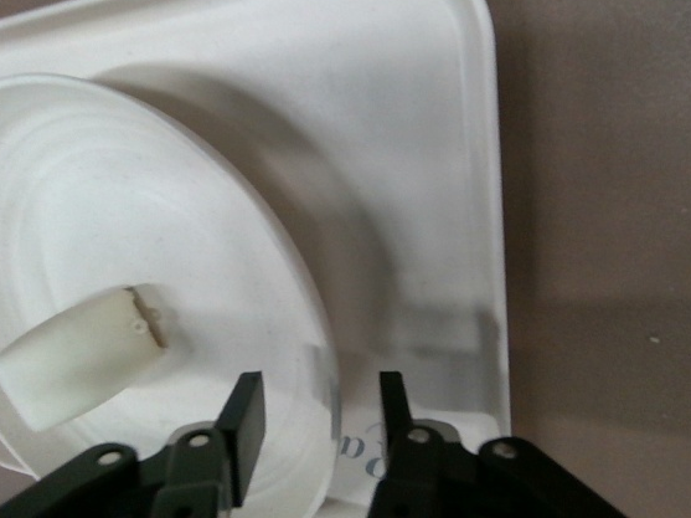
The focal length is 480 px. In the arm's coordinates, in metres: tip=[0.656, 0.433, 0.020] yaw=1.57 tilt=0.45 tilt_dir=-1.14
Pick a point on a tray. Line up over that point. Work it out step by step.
Tray: at (328, 55)
Going straight down, the gripper lands at: (328, 386)
Error right in the image ~ 0.001 m
Error up in the image ~ 0.110 m
Image right, in the arm's axes = (cos(yaw), sin(yaw)) = (cos(1.57), sin(1.57)) = (0.001, 1.000)
Image up, in the arm's axes = (-sin(yaw), cos(yaw)) = (-1.000, 0.001)
Move = error right * image right + error up * image up = 0.001 * (0.001, 1.000) + 0.110 * (-1.000, 0.001) = (-0.110, 0.001) m
New position = tip + move = (0.656, 0.433) + (-0.110, 0.001) = (0.546, 0.434) m
Distance to move = sqrt((-0.110)**2 + 0.001**2) = 0.110 m
Lined up before moving (within 0.02 m)? 0.110 >= 0.02, so no
